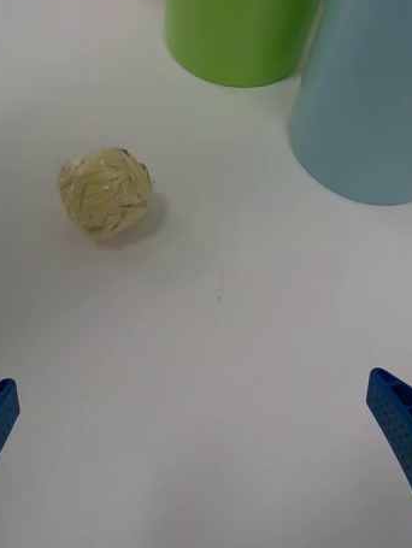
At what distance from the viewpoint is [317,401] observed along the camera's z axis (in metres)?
0.33

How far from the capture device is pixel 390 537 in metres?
0.30

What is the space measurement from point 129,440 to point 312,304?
166mm

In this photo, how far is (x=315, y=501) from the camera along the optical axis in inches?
12.06

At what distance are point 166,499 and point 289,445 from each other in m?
0.09

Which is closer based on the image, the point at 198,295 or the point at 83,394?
the point at 83,394

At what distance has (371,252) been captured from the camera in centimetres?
39.4

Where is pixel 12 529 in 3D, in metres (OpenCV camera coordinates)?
(-0.115, 0.152, 0.281)

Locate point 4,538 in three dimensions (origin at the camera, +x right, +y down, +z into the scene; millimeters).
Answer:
(-119, 156, 278)

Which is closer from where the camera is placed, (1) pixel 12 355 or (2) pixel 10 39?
(1) pixel 12 355

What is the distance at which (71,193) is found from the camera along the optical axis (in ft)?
1.10

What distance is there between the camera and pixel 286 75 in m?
0.47

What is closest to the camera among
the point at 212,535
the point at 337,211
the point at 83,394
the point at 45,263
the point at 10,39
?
the point at 212,535

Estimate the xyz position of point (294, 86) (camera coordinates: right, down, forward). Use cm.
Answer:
(8.9, -18.9, 47.1)

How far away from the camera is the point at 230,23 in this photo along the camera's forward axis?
15.91 inches

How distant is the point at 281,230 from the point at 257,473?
187 millimetres

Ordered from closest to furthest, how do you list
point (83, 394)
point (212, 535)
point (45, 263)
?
point (212, 535) < point (83, 394) < point (45, 263)

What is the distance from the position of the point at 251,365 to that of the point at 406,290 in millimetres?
143

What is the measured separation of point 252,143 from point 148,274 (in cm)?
16.3

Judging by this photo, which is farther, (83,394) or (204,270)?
(204,270)

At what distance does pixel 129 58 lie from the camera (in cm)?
46.6

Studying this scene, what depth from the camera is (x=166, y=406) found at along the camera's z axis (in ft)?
1.06

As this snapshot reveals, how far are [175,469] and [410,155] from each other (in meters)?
0.28
